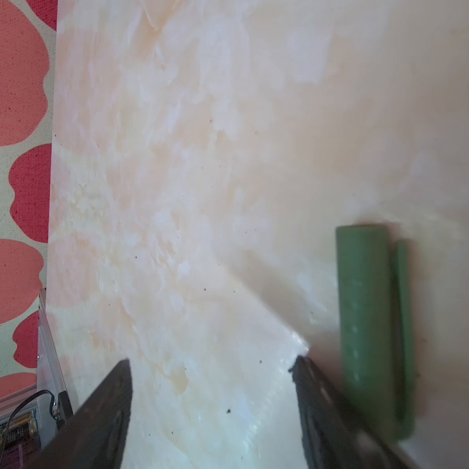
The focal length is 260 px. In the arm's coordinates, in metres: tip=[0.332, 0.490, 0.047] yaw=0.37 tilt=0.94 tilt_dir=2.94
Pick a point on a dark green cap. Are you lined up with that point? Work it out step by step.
Dark green cap: at (362, 309)
Spot straight below the gripper: (258, 347)
Error right in the image ≈ 0.043 m
Error up in the image ≈ 0.028 m
Image right, in the arm's axes = (cos(yaw), sin(yaw)) = (cos(0.37), sin(0.37)) = (0.932, 0.362)
Image up, in the arm's axes = (-sin(yaw), cos(yaw)) = (-0.362, 0.932)
Move = error right · image right + error up · image up = 0.043 · (0.932, 0.362) + 0.028 · (-0.362, 0.932) = (0.030, 0.042) m
Target = tip + move = (0.332, 0.490) + (0.030, 0.042) = (0.362, 0.532) m
Distance to move = √(0.030² + 0.042²) = 0.052 m
Lined up (within 0.02 m)? 0.052 ≥ 0.02, so no
